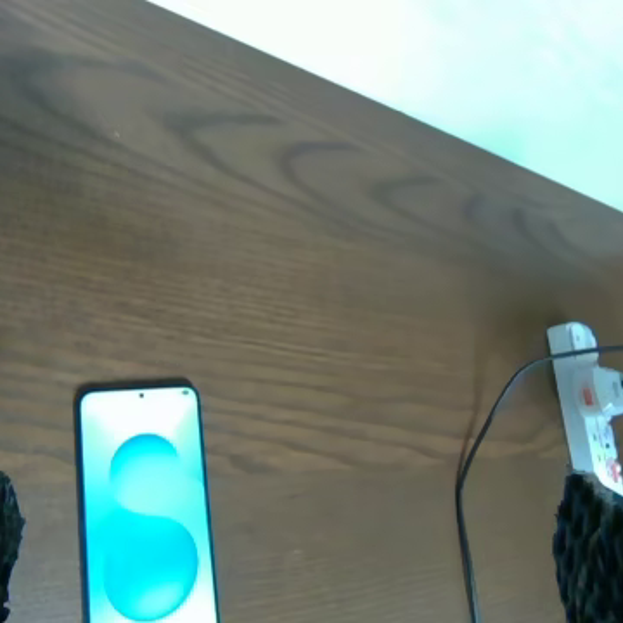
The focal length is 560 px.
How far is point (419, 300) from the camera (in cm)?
52.3
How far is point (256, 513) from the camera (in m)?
0.370
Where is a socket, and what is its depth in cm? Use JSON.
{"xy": [590, 421], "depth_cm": 59.2}
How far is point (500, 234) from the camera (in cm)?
63.5
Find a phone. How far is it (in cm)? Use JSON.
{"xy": [144, 518], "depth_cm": 31.9}
